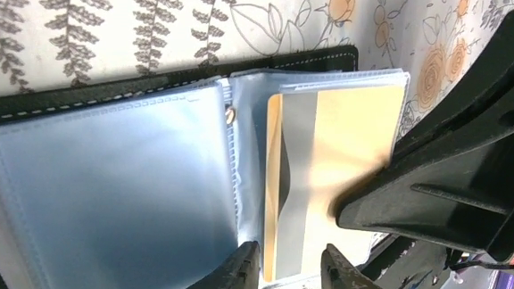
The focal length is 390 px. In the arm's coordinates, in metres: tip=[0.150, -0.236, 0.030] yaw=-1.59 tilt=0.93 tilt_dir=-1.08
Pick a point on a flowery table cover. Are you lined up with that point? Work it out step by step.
Flowery table cover: pixel (12, 37)
Where the gripper would land if it went straight down: (266, 239)
Gap right in the image: about -0.066 m
Gap up in the image: about 0.079 m
Image right, in the arm's axes = (cos(yaw), sin(yaw)) = (cos(-1.59), sin(-1.59)) = (-0.019, -1.000)
Image up, in the arm's axes = (-sin(yaw), cos(yaw)) = (1.000, -0.019)
Move = gap right * image right + gap up * image up = -0.066 * (-0.019, -1.000) + 0.079 * (1.000, -0.019) = (0.080, 0.064) m
New position = tip + move = (0.150, -0.236) + (0.080, 0.064) = (0.230, -0.172) m
Distance to move = sqrt(0.080^2 + 0.064^2) = 0.102 m
Lined up (within 0.02 m)? 0.102 >= 0.02, so no
